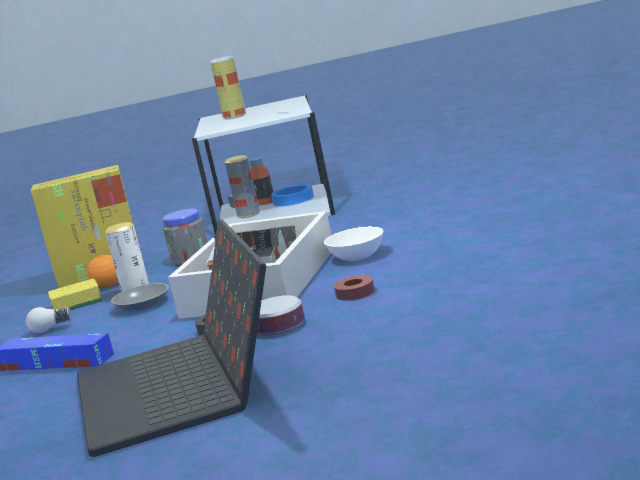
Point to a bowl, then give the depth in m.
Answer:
[354, 237], 1.905 m

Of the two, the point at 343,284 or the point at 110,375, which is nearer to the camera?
the point at 110,375

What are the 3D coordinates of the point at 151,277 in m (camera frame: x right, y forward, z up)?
(-0.331, 2.018, -0.074)

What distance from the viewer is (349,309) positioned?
1.604 meters

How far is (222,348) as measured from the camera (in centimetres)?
144.8

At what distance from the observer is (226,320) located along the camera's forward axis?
4.724ft

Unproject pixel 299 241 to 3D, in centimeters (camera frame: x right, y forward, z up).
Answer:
(-3.5, 176.2, -0.3)

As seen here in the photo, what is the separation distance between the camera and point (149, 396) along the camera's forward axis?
1.397 metres

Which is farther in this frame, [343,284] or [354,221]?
[354,221]

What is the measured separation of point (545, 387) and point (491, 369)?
0.309ft

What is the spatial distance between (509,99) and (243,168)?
1.155 meters

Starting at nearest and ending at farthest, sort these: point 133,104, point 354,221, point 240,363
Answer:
point 240,363 → point 354,221 → point 133,104

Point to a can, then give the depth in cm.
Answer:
(242, 186), 227.9 cm

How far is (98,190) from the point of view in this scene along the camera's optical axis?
2013 millimetres

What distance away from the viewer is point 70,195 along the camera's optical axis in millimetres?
2004

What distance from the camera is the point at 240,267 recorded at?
1.385 m

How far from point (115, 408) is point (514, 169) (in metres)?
1.185

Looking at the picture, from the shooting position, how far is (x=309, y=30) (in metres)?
5.268

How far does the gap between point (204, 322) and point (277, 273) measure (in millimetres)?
142
